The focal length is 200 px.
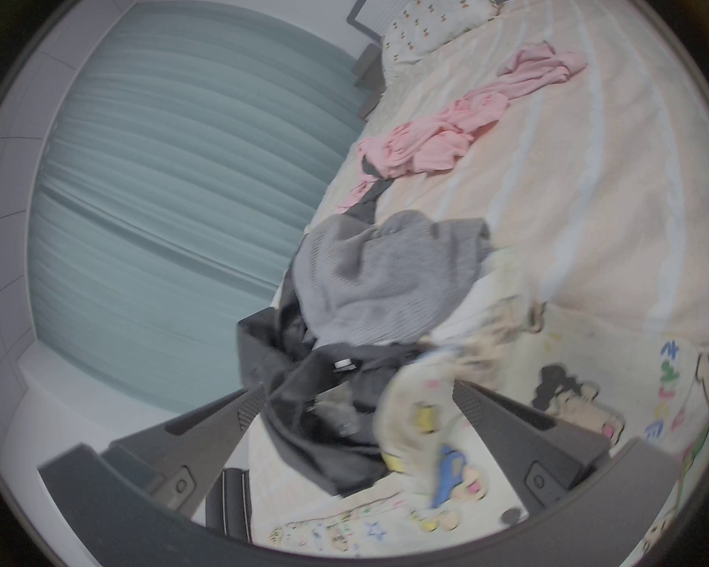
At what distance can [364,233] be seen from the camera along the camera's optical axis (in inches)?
8.14

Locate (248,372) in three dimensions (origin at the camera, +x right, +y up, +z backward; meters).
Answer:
(-0.119, -0.100, -0.197)

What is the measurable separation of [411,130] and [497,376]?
0.303 m

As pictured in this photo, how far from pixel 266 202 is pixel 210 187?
0.371m

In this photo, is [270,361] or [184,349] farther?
[184,349]

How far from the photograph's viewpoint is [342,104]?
3.572 ft

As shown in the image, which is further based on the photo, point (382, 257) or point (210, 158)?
point (210, 158)

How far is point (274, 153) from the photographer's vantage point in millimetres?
1054

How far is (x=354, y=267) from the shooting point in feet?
0.581

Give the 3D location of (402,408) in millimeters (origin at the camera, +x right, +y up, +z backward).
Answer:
(33, -84, -119)

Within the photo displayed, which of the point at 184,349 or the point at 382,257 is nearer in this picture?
the point at 382,257

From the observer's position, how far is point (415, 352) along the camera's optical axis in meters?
0.145

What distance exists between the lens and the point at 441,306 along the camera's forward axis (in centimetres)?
13.0

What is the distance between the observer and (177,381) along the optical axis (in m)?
1.278

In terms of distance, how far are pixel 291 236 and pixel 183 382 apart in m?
1.609

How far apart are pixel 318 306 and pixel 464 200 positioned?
0.662ft

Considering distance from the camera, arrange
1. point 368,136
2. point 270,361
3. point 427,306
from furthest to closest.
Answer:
point 368,136
point 270,361
point 427,306

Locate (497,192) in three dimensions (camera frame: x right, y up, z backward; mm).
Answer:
(138, 88, -159)

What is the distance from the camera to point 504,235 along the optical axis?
0.467ft

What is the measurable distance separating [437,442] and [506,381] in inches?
2.34

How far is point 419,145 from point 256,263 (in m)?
1.241

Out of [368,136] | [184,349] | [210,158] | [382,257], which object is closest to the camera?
[382,257]

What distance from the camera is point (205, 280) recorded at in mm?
1164
